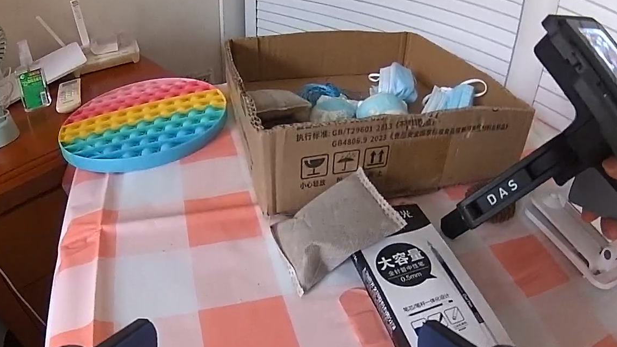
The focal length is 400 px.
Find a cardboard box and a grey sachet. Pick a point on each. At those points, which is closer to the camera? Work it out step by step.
Cardboard box: pixel (379, 146), depth ~ 29.0 cm
Grey sachet: pixel (330, 233), depth ~ 26.1 cm
Compare the depths: 26.1 < 29.0
Closer: grey sachet
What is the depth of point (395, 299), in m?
0.233
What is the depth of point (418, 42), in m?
0.473
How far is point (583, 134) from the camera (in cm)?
18.1
